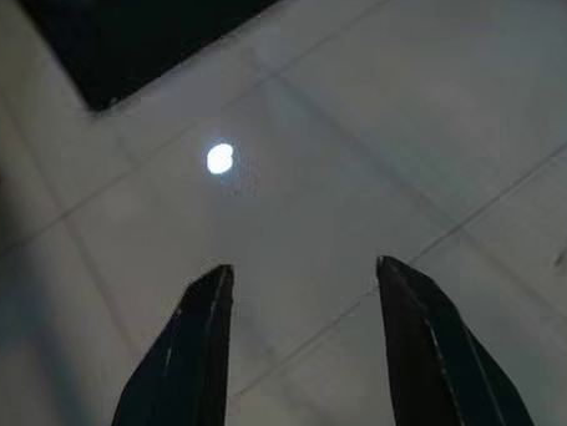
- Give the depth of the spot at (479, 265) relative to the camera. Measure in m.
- About 0.842 m from the camera.
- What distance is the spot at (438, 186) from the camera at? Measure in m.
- Depth: 0.926 m.
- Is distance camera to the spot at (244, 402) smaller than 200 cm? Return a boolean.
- true
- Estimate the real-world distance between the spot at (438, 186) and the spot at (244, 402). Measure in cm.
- roughly 49.9 cm
